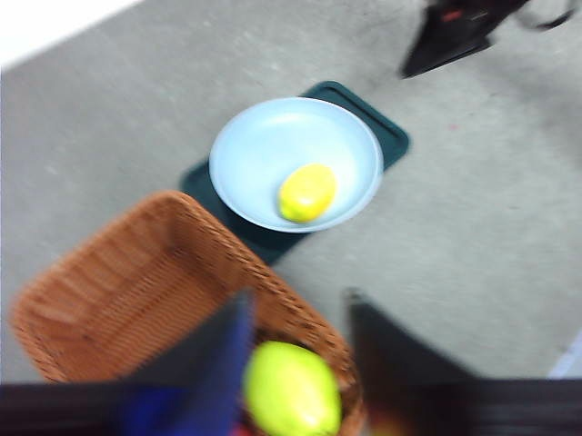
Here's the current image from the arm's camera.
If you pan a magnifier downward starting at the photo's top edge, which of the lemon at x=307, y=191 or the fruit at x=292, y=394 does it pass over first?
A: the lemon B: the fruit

A: the lemon

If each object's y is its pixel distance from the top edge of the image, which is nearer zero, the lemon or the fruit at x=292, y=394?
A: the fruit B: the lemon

B: the lemon

